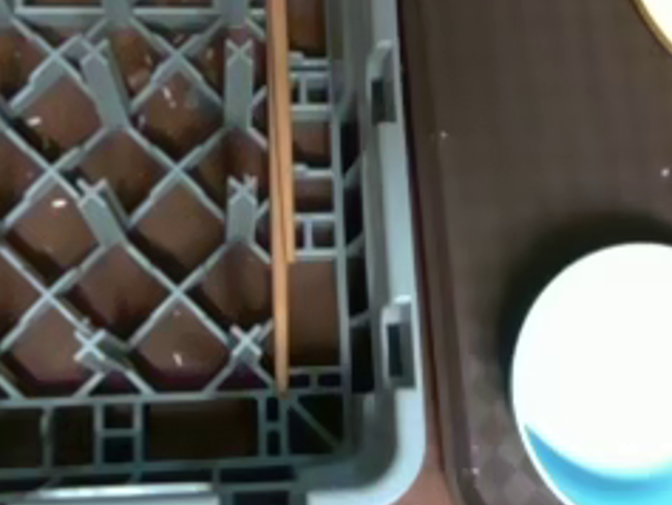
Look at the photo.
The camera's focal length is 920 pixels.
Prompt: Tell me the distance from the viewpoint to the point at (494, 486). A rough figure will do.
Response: 0.41 m.

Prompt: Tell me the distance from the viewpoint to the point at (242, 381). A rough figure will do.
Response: 0.39 m.

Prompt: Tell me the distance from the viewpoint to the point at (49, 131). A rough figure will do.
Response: 0.41 m.

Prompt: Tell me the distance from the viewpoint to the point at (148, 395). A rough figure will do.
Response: 0.38 m.

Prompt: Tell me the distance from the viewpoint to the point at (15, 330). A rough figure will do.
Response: 0.38 m.

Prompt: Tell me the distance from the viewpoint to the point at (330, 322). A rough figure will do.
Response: 0.40 m.

